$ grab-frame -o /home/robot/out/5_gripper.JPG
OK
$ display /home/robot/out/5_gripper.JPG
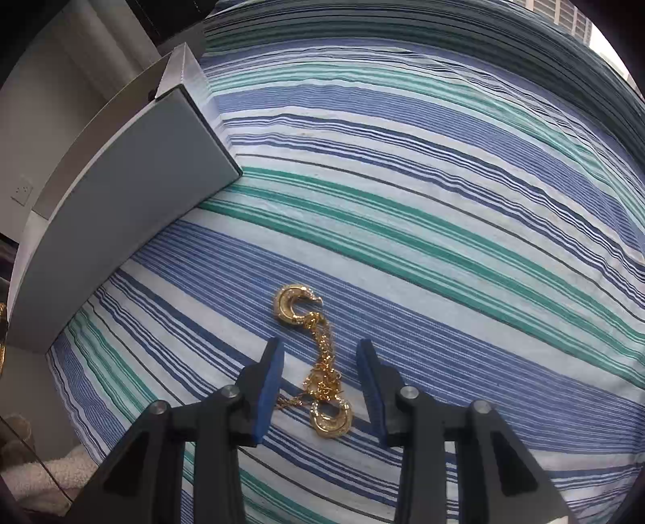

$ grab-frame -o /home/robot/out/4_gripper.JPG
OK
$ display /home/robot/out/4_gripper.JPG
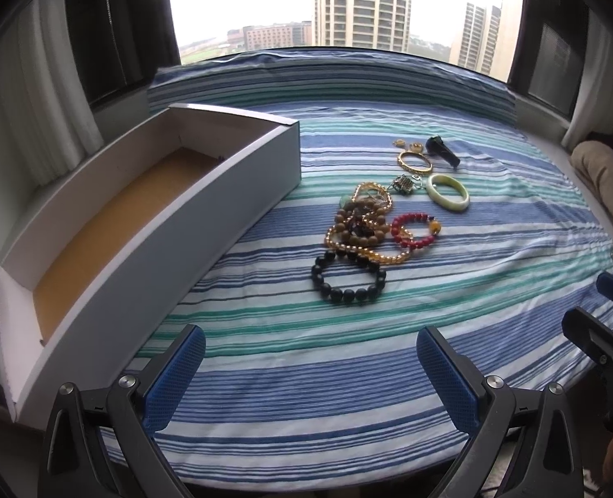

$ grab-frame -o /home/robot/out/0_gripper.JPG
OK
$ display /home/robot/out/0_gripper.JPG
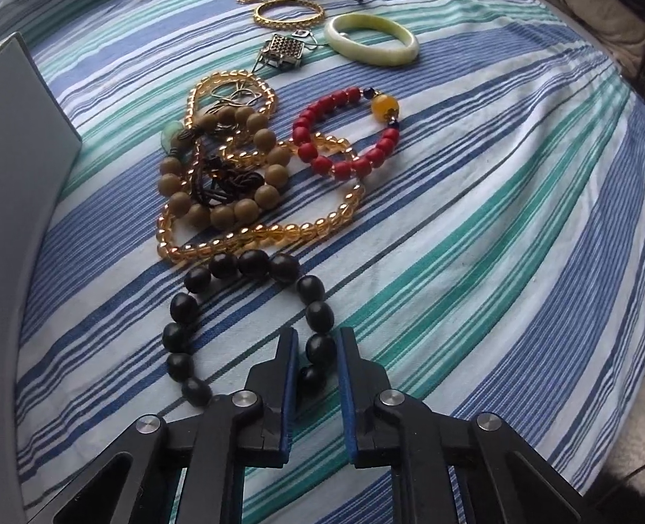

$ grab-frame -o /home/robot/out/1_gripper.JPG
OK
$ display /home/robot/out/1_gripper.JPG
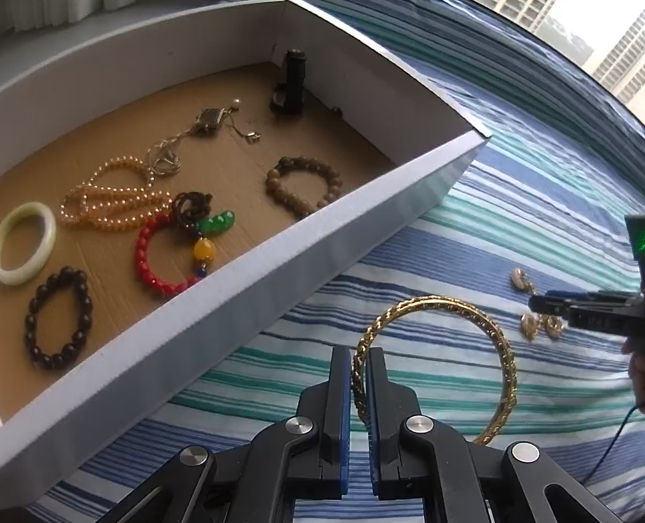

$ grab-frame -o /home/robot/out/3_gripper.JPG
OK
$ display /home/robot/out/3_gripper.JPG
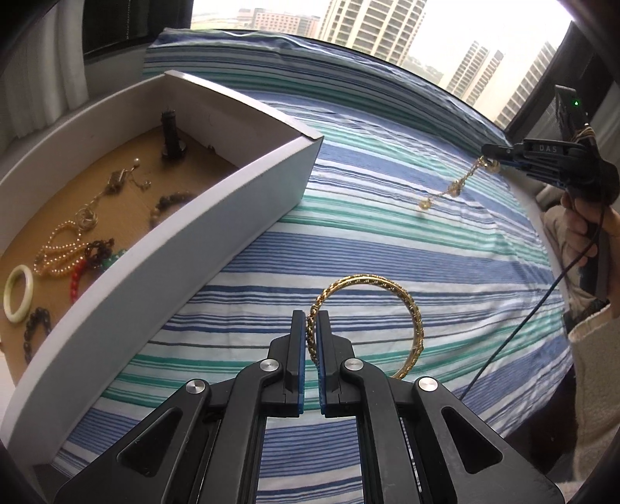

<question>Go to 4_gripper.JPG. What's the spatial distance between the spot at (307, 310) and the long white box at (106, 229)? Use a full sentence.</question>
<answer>The spot at (307, 310) and the long white box at (106, 229) sit about 35.7 cm from each other.</answer>
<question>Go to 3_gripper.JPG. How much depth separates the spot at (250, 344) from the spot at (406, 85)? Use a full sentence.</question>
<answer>The distance from the camera to the spot at (406, 85) exceeds that to the spot at (250, 344) by 27.3 cm.</answer>
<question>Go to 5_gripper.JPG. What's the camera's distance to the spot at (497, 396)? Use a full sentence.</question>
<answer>Looking through the camera, the spot at (497, 396) is about 10.1 cm away.</answer>
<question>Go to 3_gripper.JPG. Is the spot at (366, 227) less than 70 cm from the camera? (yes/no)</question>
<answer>yes</answer>
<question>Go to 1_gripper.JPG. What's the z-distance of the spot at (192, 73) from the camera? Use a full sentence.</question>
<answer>The camera sees the spot at (192, 73) at a depth of 35.1 cm.</answer>
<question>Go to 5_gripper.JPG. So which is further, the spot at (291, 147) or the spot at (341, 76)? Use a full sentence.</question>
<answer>Out of the spot at (291, 147) and the spot at (341, 76), the one further from the camera is the spot at (341, 76).</answer>
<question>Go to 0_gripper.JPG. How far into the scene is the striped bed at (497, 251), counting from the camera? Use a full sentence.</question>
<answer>The depth of the striped bed at (497, 251) is 15.0 cm.</answer>
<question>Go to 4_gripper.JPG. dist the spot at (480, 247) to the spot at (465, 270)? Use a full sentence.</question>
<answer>Measured in 3D, the distance from the spot at (480, 247) to the spot at (465, 270) is 5.5 cm.</answer>
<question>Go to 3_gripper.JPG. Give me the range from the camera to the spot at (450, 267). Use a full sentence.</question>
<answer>From where the picture was taken, the spot at (450, 267) is about 31.7 cm away.</answer>
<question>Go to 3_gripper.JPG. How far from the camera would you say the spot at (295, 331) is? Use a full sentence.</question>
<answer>The spot at (295, 331) sits 10.2 cm from the camera.</answer>
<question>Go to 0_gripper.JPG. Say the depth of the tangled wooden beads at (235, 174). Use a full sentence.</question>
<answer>Judging by eye, the tangled wooden beads at (235, 174) are 14.5 cm from the camera.</answer>
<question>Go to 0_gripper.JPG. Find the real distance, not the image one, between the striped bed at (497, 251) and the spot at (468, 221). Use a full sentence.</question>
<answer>Taking depth into account, the striped bed at (497, 251) and the spot at (468, 221) are 2.2 cm apart.</answer>
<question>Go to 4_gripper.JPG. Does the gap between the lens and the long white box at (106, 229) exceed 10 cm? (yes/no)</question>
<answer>yes</answer>
